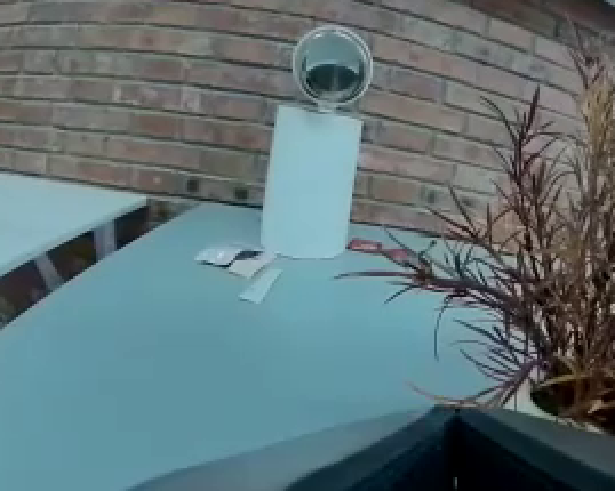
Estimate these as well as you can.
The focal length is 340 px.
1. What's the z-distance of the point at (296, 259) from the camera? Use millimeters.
Roughly 522mm.
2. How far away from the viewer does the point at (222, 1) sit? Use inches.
Roughly 26in.
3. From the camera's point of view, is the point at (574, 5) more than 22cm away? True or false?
True.
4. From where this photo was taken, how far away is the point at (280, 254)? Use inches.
Roughly 21in.
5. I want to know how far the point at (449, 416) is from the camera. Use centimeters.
Roughly 9cm.
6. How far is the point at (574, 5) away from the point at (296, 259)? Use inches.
Roughly 33in.
